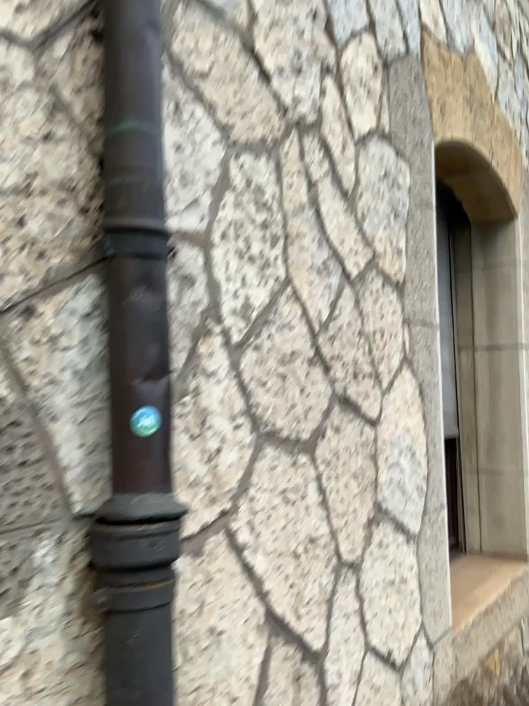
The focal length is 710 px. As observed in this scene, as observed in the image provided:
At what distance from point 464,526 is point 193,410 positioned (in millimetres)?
2931

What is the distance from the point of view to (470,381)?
12.9ft

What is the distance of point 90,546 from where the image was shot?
1100mm

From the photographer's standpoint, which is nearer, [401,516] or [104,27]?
[104,27]

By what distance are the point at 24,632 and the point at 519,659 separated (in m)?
2.25

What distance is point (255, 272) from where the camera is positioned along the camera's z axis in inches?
63.4

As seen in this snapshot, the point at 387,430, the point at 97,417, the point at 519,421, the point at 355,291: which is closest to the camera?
the point at 97,417

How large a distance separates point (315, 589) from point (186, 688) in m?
0.52

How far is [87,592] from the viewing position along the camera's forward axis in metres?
1.12

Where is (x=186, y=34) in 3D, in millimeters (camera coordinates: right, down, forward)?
(-160, -654, 1447)

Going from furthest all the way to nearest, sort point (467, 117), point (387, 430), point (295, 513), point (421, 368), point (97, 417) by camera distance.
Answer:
point (467, 117) → point (421, 368) → point (387, 430) → point (295, 513) → point (97, 417)

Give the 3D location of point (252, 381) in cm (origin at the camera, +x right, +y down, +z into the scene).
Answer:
(-3, 6, 157)

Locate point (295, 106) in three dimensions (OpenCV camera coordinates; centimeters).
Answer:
(8, -63, 183)

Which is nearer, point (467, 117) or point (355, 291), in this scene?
point (355, 291)

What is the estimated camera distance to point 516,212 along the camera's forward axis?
3734 millimetres

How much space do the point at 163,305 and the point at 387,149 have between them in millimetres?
1494

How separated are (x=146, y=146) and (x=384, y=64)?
1518 mm

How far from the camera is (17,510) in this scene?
103 cm

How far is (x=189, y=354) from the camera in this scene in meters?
1.39

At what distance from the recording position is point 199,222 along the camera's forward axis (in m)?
1.45

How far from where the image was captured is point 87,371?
1.16 metres

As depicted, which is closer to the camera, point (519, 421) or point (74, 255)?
point (74, 255)

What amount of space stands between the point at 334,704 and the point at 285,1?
5.93 ft
